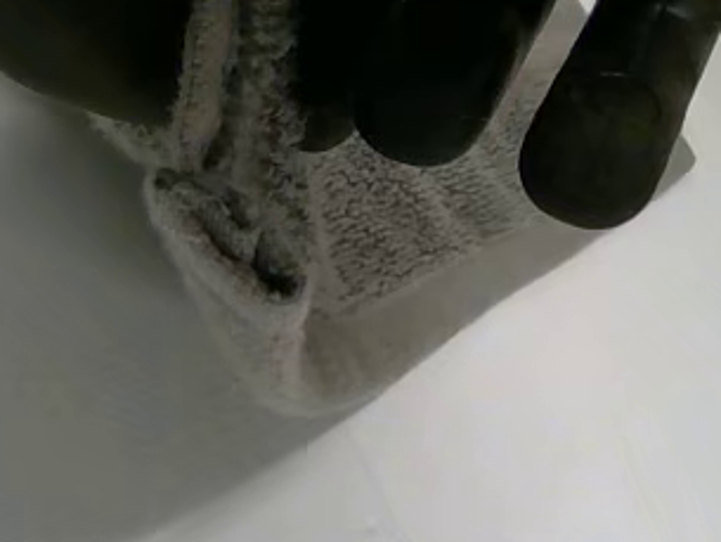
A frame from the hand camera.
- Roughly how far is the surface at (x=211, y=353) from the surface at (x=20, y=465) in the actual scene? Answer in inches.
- 1.9 inches
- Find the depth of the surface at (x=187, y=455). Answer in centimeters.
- 17.4 centimeters
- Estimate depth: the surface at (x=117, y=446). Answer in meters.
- 0.166 meters
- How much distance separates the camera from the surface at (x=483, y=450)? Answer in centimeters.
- 23.1 centimeters
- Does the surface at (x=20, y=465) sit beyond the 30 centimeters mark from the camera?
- Nope
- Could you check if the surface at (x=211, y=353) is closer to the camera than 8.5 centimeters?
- Nope
